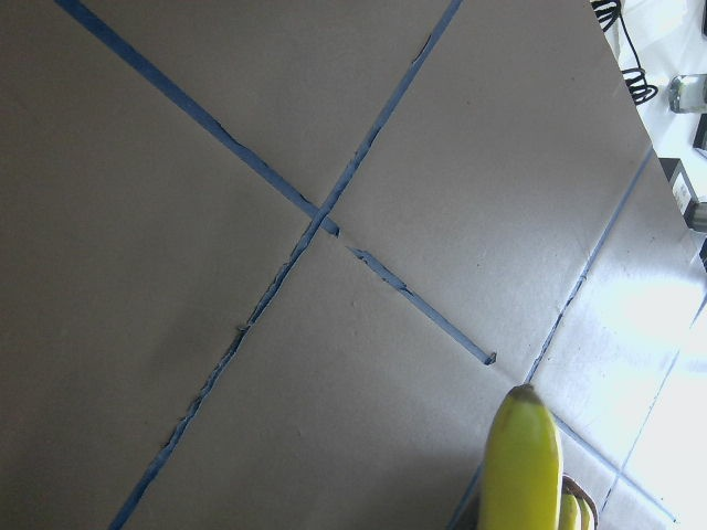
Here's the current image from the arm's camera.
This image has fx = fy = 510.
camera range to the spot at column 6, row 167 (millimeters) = 296
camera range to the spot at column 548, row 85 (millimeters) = 569
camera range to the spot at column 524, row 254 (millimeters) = 606
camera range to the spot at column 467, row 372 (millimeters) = 587
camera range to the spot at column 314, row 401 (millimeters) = 464
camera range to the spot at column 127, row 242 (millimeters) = 344
